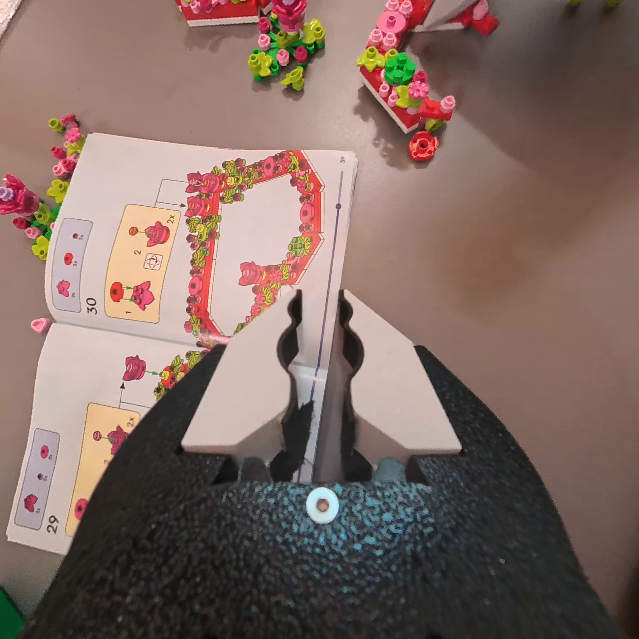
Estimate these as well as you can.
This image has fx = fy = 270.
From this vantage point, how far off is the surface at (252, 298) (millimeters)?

The camera is 156 millimeters from the surface at (252, 298).

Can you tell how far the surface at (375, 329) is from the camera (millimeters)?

Its depth is about 103 millimeters.

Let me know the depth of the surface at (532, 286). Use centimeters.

Its depth is about 14.7 centimeters.

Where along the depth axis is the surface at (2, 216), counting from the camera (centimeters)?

Depth: 17.7 centimeters.

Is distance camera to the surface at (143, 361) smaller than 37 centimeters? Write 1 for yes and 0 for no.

1

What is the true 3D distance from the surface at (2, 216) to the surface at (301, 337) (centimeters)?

Estimated: 21.5 centimeters.

